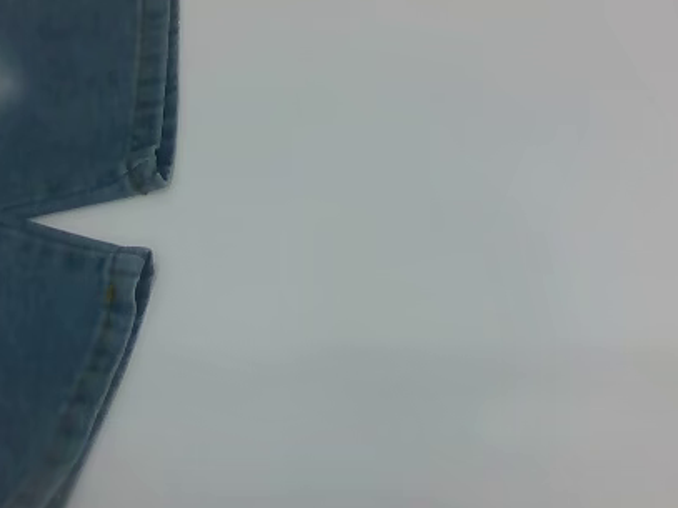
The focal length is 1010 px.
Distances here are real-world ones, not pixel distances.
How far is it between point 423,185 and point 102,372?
0.623 feet

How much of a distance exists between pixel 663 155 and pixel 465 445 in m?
0.194

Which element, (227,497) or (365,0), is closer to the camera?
(227,497)

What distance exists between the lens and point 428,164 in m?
0.540

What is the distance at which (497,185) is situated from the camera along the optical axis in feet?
1.742

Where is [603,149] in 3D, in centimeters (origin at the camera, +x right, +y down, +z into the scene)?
(13.5, -5.3, 54.2)

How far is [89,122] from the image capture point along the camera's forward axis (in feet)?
1.850

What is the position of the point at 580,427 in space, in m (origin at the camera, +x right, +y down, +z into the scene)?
(0.106, 0.076, 0.452)

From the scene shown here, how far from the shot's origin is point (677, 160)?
53.6 cm

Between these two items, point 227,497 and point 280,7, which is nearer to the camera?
point 227,497

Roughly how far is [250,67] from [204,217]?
0.106 m

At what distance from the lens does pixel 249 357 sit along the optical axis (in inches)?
18.83

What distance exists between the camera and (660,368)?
467mm

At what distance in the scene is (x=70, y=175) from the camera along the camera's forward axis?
54.5 cm

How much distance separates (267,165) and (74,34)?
0.157 metres

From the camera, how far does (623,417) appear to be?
17.88 inches

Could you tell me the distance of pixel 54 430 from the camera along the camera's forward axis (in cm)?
45.8

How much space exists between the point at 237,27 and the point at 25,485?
297mm

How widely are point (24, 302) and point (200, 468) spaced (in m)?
0.132

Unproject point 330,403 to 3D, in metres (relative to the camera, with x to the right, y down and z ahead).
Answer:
(-0.004, 0.069, 0.463)
